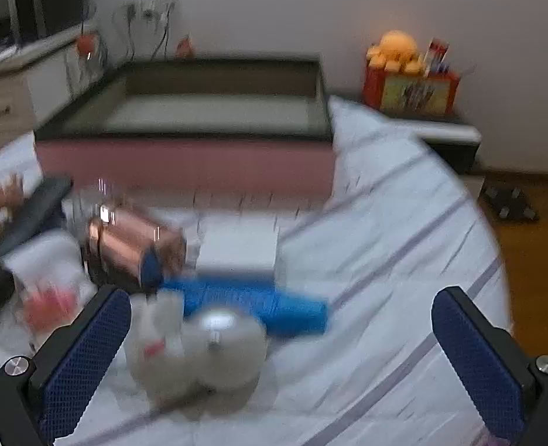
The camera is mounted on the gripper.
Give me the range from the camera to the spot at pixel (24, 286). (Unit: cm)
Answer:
About 16.1 cm from the camera.
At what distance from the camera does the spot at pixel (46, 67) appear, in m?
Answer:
The depth is 0.925 m.
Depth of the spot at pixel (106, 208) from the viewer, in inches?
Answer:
8.6 in from the camera.
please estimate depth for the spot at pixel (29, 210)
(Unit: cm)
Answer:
22.0 cm.
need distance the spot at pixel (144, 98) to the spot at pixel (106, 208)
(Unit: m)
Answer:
0.301 m
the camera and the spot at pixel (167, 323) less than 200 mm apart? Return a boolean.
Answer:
True
